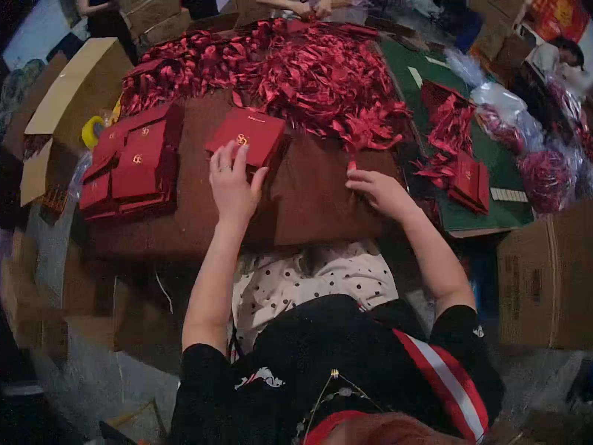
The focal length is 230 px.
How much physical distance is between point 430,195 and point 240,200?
17.22 inches

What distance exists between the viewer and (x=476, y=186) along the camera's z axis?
0.455m

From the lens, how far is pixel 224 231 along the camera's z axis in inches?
14.62

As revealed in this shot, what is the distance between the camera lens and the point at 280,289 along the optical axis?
1.680ft

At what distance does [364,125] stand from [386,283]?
395mm

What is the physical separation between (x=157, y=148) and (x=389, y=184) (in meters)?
0.518

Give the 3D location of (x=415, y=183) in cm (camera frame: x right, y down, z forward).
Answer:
(28.7, -9.5, 49.4)

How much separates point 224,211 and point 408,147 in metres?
0.474

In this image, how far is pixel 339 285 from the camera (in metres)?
0.518

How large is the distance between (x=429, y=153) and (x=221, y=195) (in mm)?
517

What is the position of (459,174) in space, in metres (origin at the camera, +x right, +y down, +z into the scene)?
(0.418, -0.125, 0.467)

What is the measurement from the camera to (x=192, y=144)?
0.562 metres

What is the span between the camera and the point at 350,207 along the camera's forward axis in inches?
20.33

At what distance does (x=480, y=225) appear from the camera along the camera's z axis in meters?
0.462

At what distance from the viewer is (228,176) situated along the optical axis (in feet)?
1.234

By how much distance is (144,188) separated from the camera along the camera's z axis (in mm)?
431

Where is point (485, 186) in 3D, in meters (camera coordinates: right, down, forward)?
(0.512, -0.100, 0.456)
